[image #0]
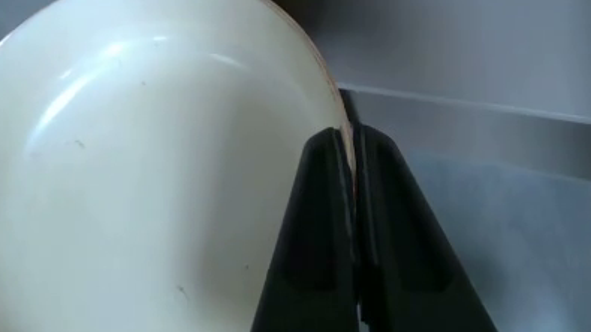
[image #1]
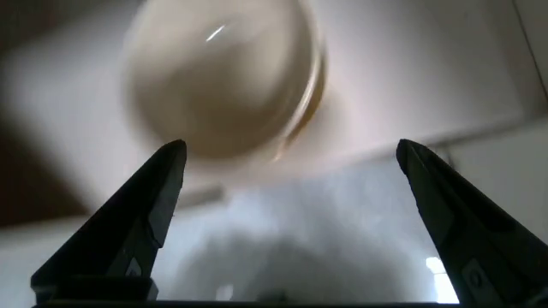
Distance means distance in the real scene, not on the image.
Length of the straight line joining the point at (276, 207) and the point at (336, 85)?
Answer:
Approximately 47.0 cm.
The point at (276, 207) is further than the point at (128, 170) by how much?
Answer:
Approximately 37.4 cm.
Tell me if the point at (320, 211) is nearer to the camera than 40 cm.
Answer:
No.
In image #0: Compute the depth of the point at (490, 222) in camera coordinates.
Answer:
Approximately 84.9 cm.
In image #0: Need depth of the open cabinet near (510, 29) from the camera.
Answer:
Approximately 49.7 cm.
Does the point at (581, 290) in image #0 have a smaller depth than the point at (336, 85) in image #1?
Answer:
No.
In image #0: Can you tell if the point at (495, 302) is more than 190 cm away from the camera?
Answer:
No.
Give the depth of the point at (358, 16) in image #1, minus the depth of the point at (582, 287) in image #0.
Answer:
-53.9 cm.
